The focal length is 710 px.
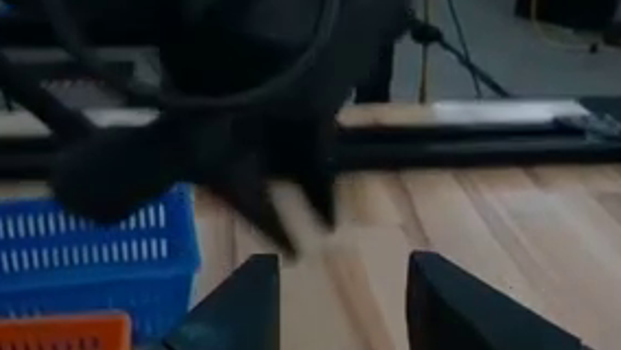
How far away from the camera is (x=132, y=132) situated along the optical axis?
0.281m

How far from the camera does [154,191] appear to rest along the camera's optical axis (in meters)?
0.276

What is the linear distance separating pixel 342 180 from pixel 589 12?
13.364 feet

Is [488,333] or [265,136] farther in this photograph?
[265,136]

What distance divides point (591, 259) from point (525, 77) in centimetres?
308.6

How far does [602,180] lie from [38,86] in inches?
20.81

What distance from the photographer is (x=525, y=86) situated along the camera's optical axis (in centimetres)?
337.3

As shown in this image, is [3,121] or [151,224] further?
[3,121]

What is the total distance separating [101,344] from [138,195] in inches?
5.40

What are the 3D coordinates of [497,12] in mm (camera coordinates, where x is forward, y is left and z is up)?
(4775, -1233, 1084)

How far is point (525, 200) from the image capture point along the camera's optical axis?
0.644 m

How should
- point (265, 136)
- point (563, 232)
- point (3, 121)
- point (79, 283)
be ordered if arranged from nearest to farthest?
point (265, 136) → point (79, 283) → point (563, 232) → point (3, 121)

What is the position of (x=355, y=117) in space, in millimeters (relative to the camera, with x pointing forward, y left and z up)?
(778, -47, 63)

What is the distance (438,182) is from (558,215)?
11.0cm

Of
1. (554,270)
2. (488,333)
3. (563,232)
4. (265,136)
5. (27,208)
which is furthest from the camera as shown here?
(563,232)

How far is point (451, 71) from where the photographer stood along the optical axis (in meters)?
3.491

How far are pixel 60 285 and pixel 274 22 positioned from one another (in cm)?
21.9

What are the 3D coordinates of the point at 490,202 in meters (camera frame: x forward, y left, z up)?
(0.638, -0.158, -0.024)

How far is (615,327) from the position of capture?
0.478 metres

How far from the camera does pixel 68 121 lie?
638mm

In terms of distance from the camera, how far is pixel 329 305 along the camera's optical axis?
0.487 m

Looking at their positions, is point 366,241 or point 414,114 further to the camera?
point 414,114

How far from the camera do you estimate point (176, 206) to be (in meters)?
0.505
